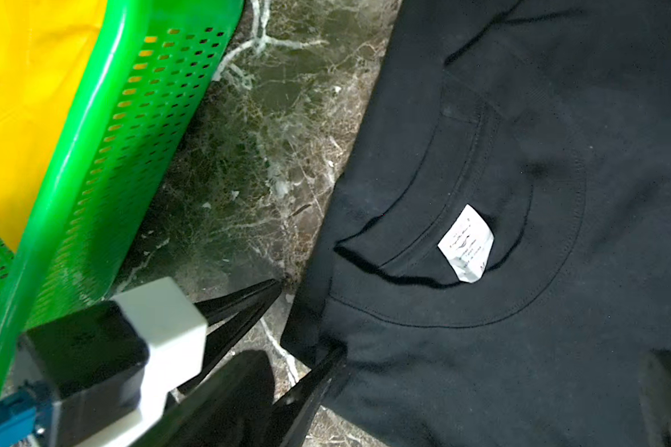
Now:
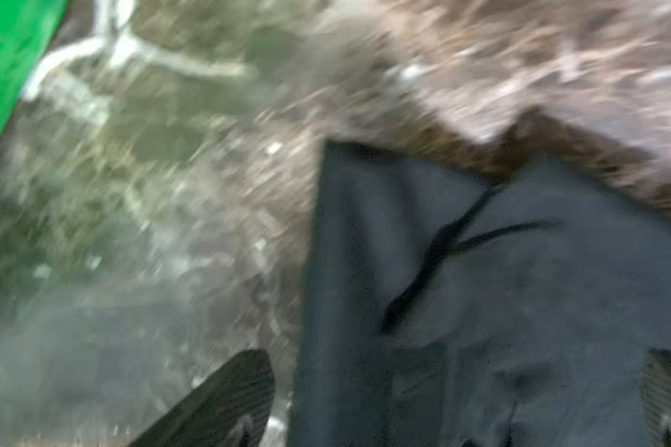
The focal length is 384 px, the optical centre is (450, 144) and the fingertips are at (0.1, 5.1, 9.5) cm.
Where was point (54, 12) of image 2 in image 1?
[233, 25]
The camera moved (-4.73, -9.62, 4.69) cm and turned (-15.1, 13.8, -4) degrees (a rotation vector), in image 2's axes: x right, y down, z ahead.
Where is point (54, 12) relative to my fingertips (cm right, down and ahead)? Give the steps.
In image 1: (233, 25)
Lens distortion: small
Without the rotation = (233, 25) rotated by (15.1, -13.8, 4) degrees = (54, -168)
Shift in y = -168 - 12 = -180 px
Pixels from centre = -168 - 144 = -312 px
Depth = (focal length × move down - pixels from centre × move ahead) / shift = (384 × (-9.62) - (-312) × 4.69) / (-180) = (-3694.08 - (-1463.28)) / (-180) = -2230.8 / (-180) = 12.4 cm
Right of the camera ≈ -12.8 cm
Down from the camera ≈ -4.0 cm
Offset = (right, down, depth) - fingertips = (-12.8, -4.0, 12.4) - (0.1, 5.1, 9.5) = (-12.9, -9.1, 2.9) cm
Would the fingertips close on that exact spot? no
